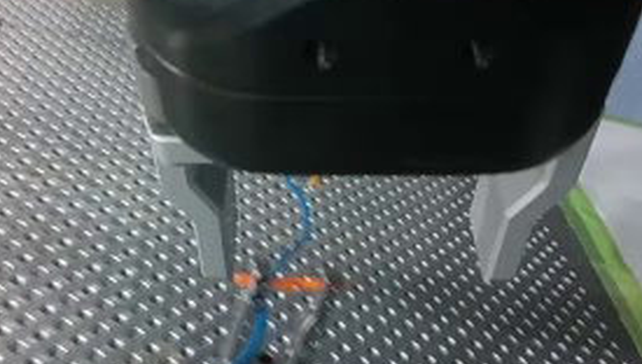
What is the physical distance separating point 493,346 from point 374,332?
0.089 m

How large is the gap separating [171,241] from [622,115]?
75.6 centimetres

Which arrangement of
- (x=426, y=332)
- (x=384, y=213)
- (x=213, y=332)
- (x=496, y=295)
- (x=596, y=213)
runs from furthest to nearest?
1. (x=596, y=213)
2. (x=384, y=213)
3. (x=496, y=295)
4. (x=426, y=332)
5. (x=213, y=332)

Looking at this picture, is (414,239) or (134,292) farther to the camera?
(414,239)

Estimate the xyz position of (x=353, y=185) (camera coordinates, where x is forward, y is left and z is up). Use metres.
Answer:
(0.610, -0.028, -0.003)

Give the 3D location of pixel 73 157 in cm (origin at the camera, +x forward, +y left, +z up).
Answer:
(52.5, 18.4, 1.8)

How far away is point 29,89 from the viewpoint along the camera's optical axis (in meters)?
0.582

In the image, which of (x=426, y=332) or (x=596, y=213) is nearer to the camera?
(x=426, y=332)

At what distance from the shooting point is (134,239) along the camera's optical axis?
470 mm

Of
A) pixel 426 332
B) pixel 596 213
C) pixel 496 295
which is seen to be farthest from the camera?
pixel 596 213

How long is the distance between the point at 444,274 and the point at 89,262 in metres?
0.263

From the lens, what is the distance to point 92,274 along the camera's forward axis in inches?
17.03

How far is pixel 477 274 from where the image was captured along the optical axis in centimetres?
55.7

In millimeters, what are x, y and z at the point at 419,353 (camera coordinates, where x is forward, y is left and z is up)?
(461, -64, -113)

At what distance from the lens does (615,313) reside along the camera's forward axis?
568 mm

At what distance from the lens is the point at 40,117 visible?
1.819ft

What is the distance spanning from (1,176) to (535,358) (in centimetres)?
39.0

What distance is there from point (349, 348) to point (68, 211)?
0.684 feet

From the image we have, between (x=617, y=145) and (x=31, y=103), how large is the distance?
0.668 metres

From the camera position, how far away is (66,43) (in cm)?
66.7

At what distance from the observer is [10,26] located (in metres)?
0.660

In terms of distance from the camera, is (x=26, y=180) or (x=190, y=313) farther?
(x=26, y=180)

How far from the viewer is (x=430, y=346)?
18.51 inches
